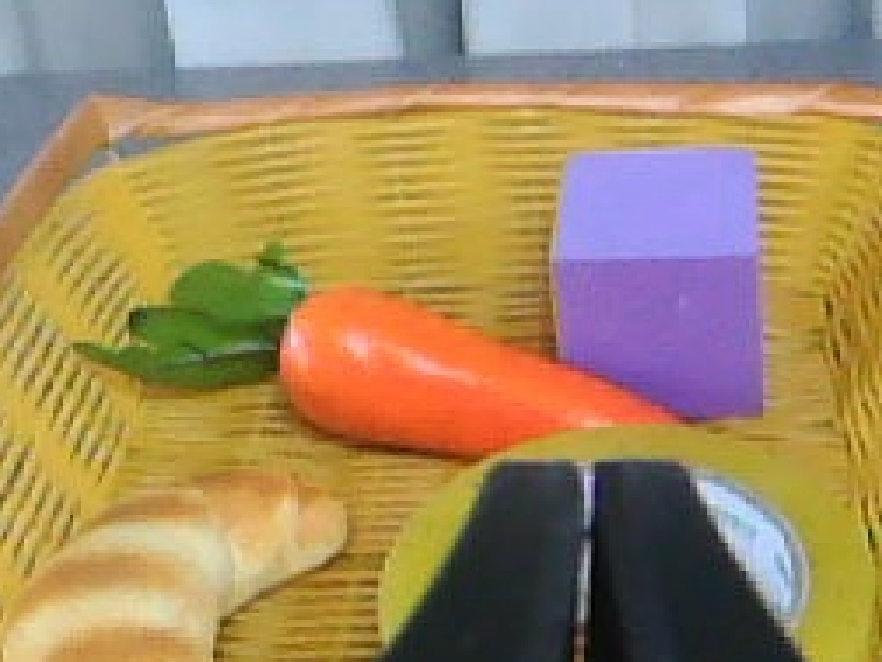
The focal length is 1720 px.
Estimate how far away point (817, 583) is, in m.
0.381
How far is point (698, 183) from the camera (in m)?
0.513
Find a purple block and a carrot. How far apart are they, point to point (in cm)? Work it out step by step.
Purple block: pixel (652, 260), depth ≈ 48.3 cm
Carrot: pixel (390, 373), depth ≈ 49.0 cm
Gap in the image plane ≈ 8.1 cm
Depth gap = 49.0 − 48.3 = 0.7 cm
Straight-line distance = √(gap in the image plane² + depth gap²) = √(8.1² + 0.7²) = 8.1 cm
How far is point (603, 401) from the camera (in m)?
0.486
